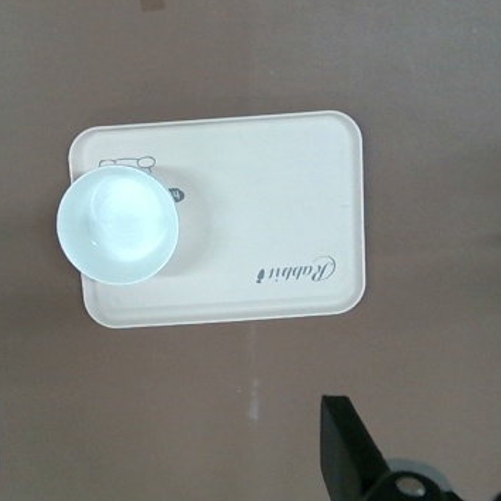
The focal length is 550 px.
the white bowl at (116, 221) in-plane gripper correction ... left by 7.3 centimetres, up by 0.4 centimetres
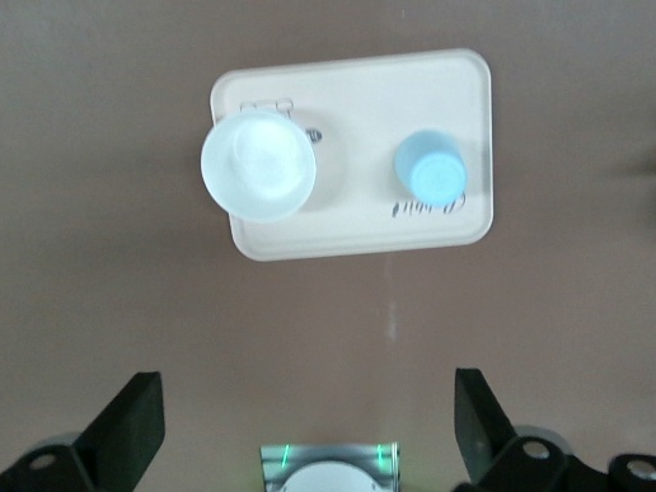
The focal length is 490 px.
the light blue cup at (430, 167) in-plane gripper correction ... right by 9.4 centimetres, up by 5.9 centimetres
